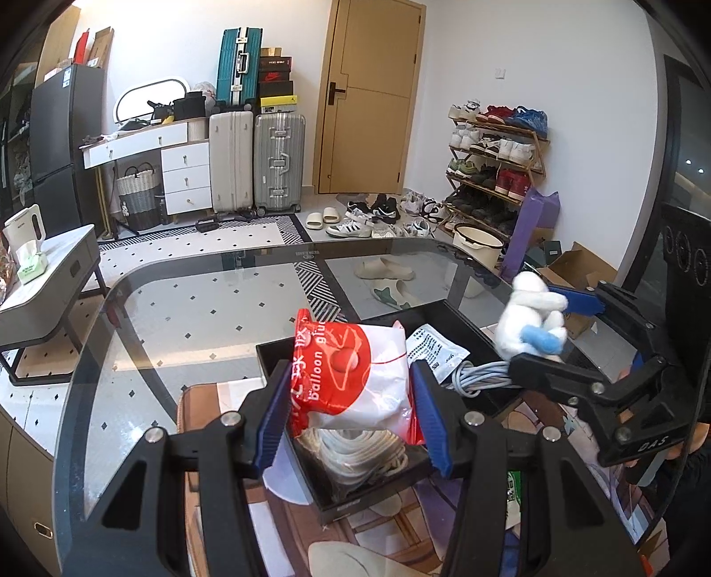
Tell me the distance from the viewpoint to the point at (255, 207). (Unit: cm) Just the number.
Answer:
179.6
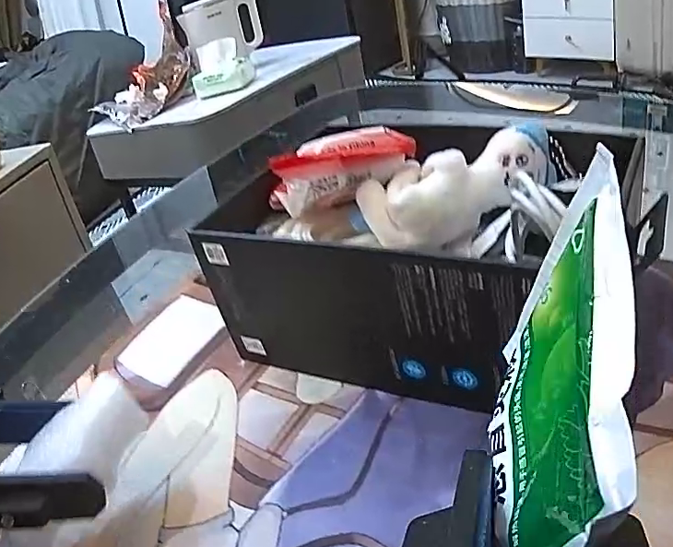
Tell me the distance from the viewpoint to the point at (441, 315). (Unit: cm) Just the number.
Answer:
19.4
